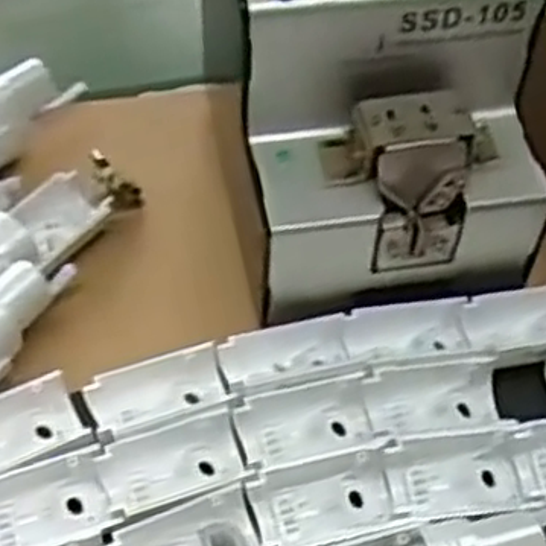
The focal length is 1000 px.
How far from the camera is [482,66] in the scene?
46.7 cm

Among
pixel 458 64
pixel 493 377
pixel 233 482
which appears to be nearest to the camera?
pixel 233 482

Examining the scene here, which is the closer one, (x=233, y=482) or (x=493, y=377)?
(x=233, y=482)

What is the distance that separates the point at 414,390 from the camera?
42.4 cm

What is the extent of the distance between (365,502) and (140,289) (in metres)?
0.168

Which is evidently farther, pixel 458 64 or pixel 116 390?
pixel 458 64

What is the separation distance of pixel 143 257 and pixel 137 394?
103 millimetres

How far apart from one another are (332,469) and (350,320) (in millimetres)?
76

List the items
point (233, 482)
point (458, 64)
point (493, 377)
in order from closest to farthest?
point (233, 482) → point (493, 377) → point (458, 64)

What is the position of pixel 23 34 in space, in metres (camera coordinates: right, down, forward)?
(-0.302, -0.288, 1.218)

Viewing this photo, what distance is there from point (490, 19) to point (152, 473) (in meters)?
0.231

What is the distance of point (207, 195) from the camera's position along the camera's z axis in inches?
21.18

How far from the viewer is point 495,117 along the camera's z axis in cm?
44.4

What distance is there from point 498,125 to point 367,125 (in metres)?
0.066

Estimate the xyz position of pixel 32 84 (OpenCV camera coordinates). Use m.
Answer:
(-0.124, -0.097, 0.517)

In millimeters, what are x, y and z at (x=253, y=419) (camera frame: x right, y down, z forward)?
(-8, 62, 418)

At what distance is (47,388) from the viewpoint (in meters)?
0.420

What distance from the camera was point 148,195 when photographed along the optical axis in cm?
52.7

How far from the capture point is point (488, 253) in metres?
0.444

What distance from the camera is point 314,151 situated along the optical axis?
43.0cm

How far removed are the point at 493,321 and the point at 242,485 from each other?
0.465 ft

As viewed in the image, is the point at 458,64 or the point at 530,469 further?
the point at 458,64

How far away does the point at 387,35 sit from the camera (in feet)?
1.330
